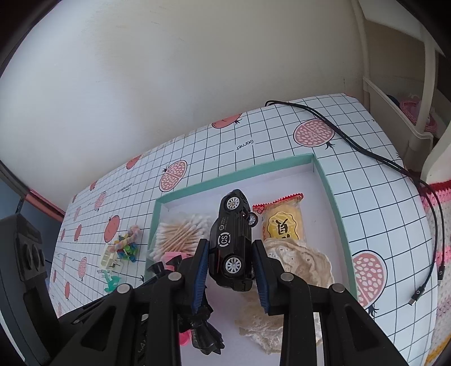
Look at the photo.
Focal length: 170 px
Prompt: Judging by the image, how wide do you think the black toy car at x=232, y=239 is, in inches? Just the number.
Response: 1.1

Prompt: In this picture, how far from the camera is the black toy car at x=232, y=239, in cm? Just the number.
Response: 10.6

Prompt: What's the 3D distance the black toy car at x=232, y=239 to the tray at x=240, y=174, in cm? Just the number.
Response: 12.3

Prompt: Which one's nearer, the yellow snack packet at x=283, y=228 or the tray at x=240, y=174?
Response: yellow snack packet

